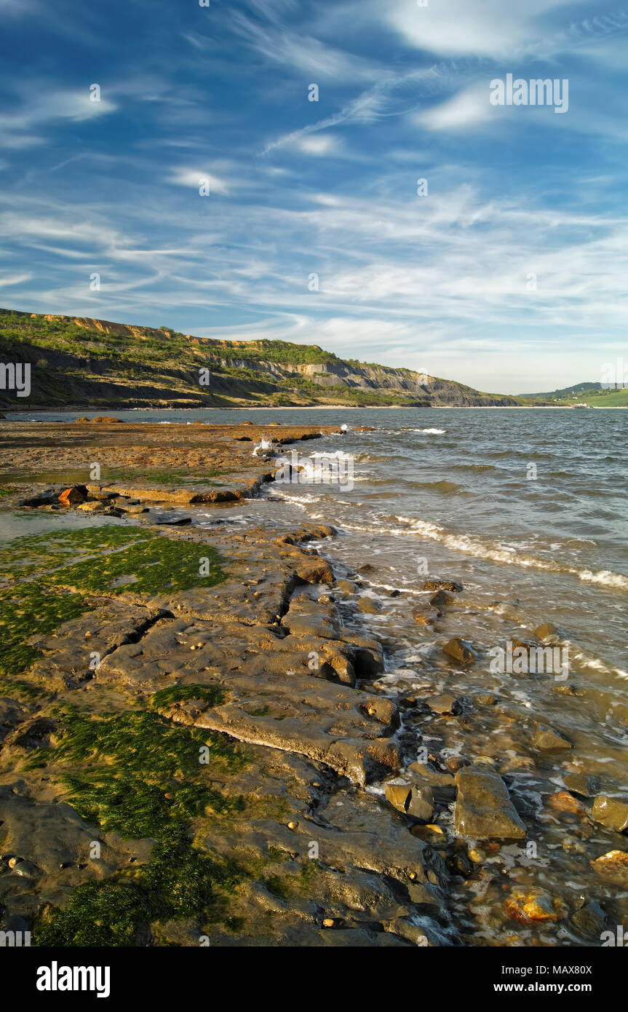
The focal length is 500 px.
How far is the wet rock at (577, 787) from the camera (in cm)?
489.5
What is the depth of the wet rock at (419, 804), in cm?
433.6
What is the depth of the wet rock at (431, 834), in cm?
413.7
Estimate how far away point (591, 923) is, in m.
3.441
